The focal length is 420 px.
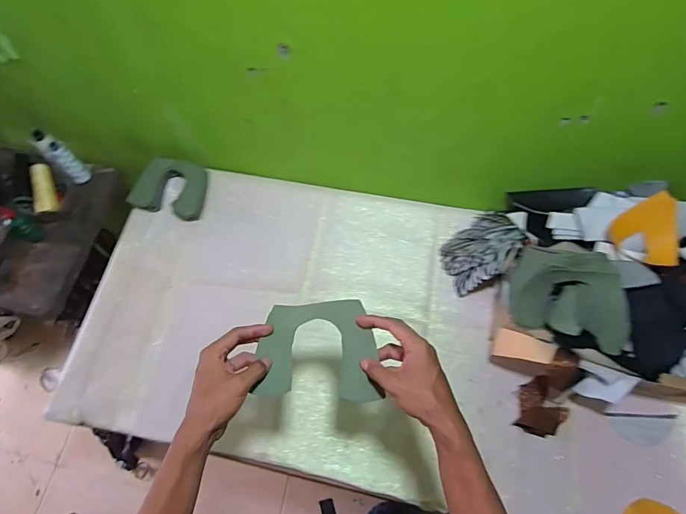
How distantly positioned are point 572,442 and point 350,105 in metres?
0.71

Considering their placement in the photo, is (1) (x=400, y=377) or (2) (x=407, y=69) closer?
(1) (x=400, y=377)

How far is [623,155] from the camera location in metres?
0.74

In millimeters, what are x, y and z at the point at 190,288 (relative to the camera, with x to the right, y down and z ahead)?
(-332, 69, 867)

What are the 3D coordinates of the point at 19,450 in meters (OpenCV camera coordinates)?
(-1.156, 0.687, 1.335)

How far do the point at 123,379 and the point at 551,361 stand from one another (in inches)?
30.39

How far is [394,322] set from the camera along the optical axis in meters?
0.49

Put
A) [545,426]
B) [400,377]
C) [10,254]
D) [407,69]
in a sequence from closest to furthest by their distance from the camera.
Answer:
1. [400,377]
2. [407,69]
3. [545,426]
4. [10,254]

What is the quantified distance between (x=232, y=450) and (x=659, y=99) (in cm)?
85.6

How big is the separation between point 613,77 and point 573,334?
0.38 m

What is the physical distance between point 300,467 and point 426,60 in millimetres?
694

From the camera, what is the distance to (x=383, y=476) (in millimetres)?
705

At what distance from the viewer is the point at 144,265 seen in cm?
87.9

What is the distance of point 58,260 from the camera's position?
2.893ft

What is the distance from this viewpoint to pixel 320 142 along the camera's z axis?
2.827 feet

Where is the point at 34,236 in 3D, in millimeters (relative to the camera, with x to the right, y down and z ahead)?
(-695, -46, 879)

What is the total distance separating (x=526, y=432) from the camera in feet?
2.44

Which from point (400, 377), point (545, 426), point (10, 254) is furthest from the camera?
point (10, 254)

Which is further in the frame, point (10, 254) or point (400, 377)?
point (10, 254)

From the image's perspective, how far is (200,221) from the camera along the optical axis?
91.9 cm

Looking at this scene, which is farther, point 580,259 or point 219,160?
point 219,160

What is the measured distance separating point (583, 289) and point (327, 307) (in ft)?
1.46

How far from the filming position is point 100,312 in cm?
82.6
